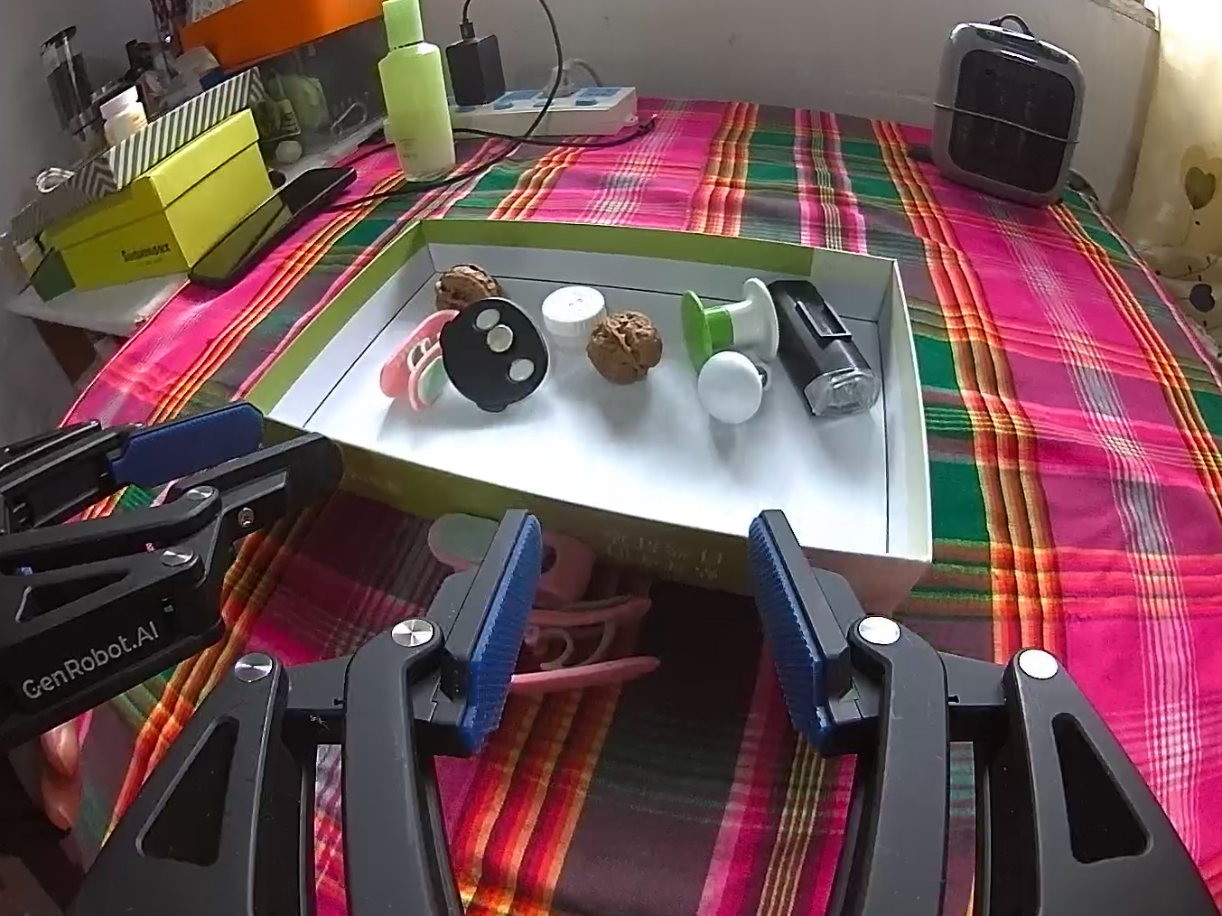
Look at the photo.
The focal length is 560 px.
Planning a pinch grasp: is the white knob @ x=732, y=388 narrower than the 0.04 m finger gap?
yes
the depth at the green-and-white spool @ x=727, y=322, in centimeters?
21.1 cm
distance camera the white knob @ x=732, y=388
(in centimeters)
19.6 cm
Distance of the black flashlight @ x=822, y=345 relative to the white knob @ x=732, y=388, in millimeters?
40 mm
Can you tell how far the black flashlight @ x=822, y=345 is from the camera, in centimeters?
20.2 cm
